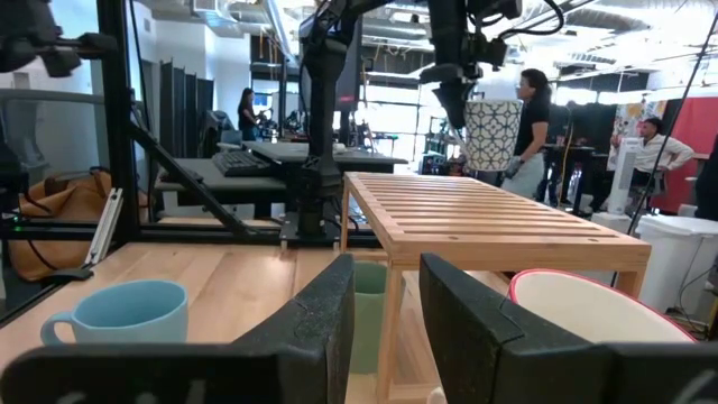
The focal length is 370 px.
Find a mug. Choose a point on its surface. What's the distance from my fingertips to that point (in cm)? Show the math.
Where the fingertips would meet: at (392, 266), depth: about 10.9 cm
Mug: at (491, 134), depth: about 57.6 cm
Ahead = object depth - fingertip depth = 57.6 - 10.9 = 46.7 cm
Right of the fingertips: about 20.2 cm
Down from the fingertips: about -12.8 cm
Straight-line distance = sqrt(ahead^2 + right^2 + down^2) = sqrt(46.7^2 + 20.2^2 + (-12.8)^2) = 52.5 cm
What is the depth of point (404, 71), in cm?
445.6
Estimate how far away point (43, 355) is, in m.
0.035
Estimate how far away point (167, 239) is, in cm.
73.2
